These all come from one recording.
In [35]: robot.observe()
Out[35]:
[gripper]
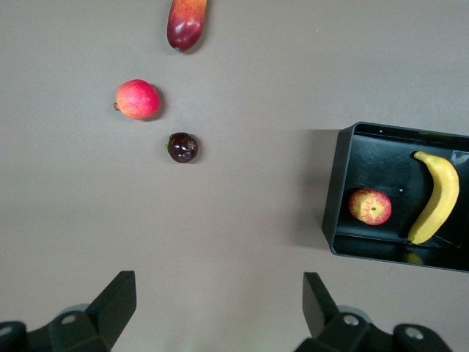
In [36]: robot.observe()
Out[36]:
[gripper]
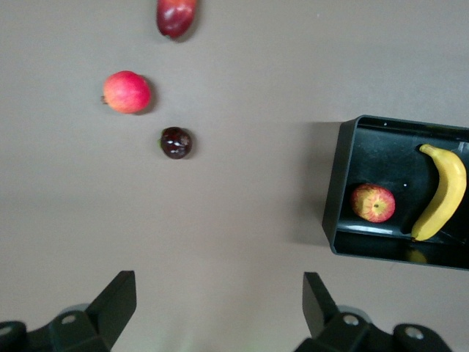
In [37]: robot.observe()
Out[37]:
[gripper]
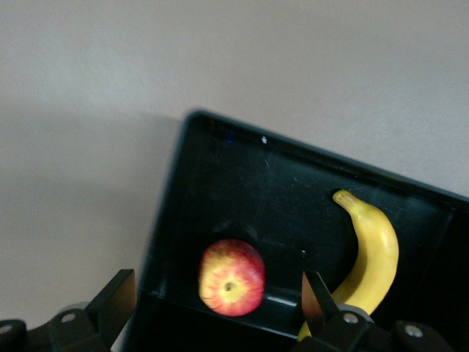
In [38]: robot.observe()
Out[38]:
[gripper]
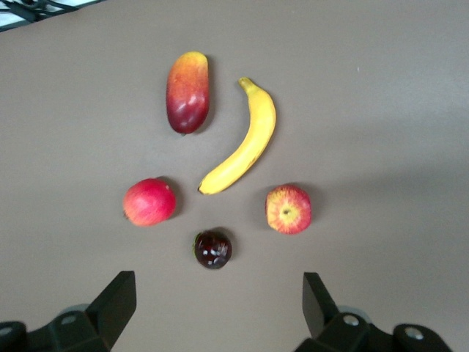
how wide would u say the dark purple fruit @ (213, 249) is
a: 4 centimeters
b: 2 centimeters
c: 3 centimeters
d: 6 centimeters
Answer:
d
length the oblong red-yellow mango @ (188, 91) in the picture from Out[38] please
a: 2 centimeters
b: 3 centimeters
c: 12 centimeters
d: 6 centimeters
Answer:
c
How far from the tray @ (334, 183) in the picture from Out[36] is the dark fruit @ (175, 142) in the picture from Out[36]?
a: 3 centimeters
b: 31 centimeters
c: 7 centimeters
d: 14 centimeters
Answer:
b
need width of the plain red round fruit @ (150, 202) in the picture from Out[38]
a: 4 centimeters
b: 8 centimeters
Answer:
b
